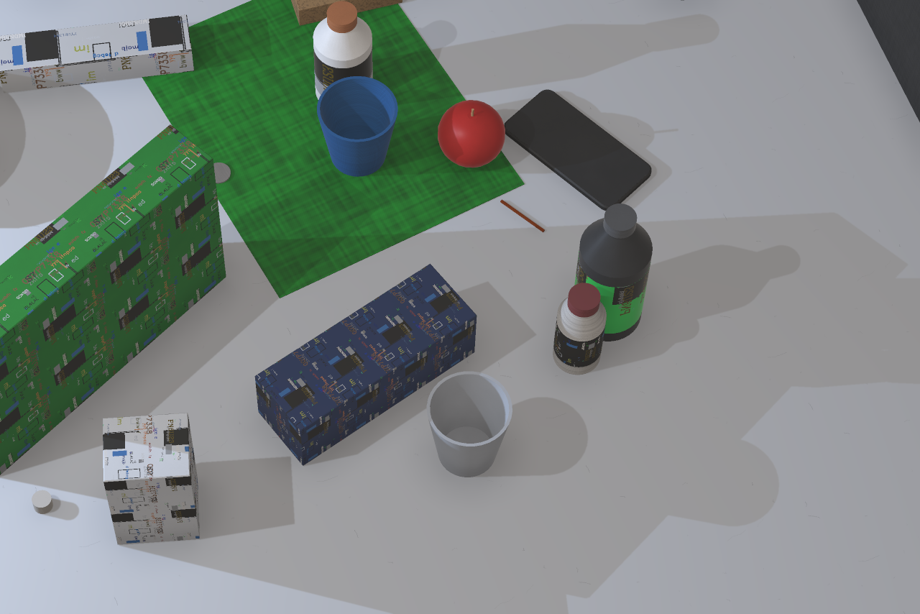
The scene depth at the box @ (x=366, y=364) is 2.2 m.
In camera coordinates, the cup @ (x=468, y=421) has a depth of 2.2 m.
distance from the cap @ (x=42, y=502) to the surface at (x=126, y=228) is roughly 0.3 m
The distance from the camera to the cap @ (x=42, y=502) is 2.2 m.
In camera coordinates, the surface at (x=29, y=397) has a depth of 2.2 m.
distance from the cup @ (x=468, y=421) to the surface at (x=29, y=397) is roughly 0.4 m
